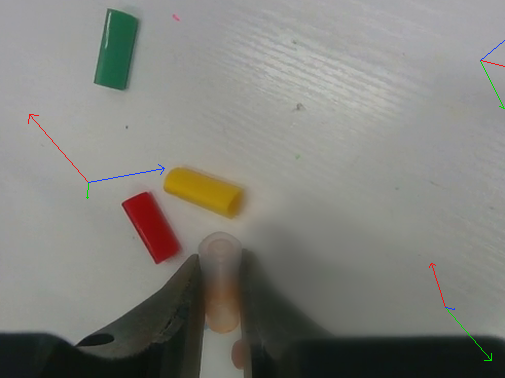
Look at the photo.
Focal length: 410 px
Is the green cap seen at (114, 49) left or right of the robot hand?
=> Pretty sure it's left.
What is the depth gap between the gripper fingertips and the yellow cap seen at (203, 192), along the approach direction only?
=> Roughly 2.7 centimeters ahead of the tips.
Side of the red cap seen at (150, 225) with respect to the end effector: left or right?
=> The red cap seen at (150, 225)? left.
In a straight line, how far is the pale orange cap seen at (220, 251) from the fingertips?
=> Around 2.3 centimeters, I'd say.
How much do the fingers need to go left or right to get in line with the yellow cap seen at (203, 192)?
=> It comes to 0.8 centimeters left.
